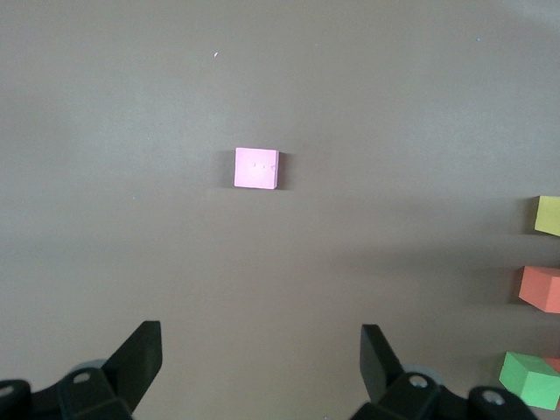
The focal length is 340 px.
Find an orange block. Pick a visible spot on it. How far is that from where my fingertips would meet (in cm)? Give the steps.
Where the fingertips would meet: at (261, 341), depth ~ 16.4 cm
Orange block: at (541, 280), depth ~ 55.0 cm
Ahead = object depth - fingertip depth = 55.0 - 16.4 = 38.6 cm
Right of the fingertips ~ 43.3 cm
Down from the fingertips ~ 4.7 cm
Total distance = sqrt(ahead**2 + right**2 + down**2) = sqrt(38.6**2 + 43.3**2 + 4.7**2) = 58.2 cm
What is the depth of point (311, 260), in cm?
60.0
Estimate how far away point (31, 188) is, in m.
0.60
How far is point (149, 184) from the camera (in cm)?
59.1
